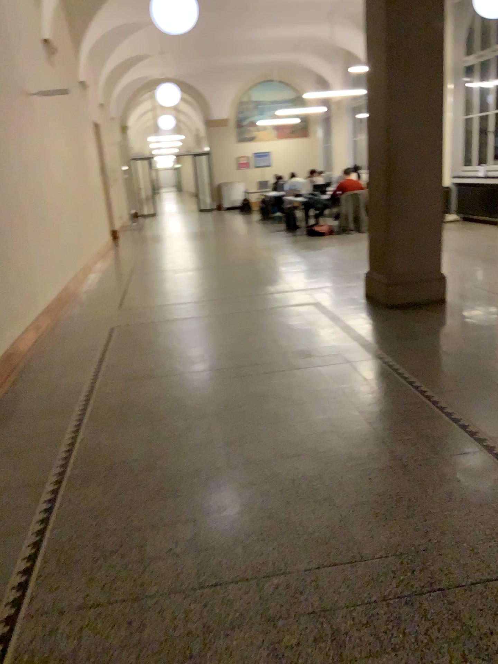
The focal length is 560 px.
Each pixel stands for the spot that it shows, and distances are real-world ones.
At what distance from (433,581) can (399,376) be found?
6.27ft

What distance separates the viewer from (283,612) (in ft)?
5.93

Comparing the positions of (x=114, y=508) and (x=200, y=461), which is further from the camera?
(x=200, y=461)

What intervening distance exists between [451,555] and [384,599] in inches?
13.5

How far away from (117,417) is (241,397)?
78 cm

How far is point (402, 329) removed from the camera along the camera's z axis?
466 cm

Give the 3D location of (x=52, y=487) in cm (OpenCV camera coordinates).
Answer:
(-94, 78, 266)

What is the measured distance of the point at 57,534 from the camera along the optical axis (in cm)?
231

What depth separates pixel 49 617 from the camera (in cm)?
187

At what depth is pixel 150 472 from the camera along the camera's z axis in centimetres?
273

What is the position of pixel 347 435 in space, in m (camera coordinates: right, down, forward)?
(0.53, 0.59, 2.95)

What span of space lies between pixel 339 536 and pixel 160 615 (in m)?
0.73

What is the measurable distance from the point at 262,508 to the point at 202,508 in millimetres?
260

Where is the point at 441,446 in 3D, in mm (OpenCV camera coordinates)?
(962, 605, 2768)

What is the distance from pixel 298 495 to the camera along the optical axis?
245 cm

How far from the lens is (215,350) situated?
177 inches

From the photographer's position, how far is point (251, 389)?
3.67 metres

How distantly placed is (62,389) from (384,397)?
221 cm

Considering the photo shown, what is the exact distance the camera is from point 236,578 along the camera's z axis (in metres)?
1.97
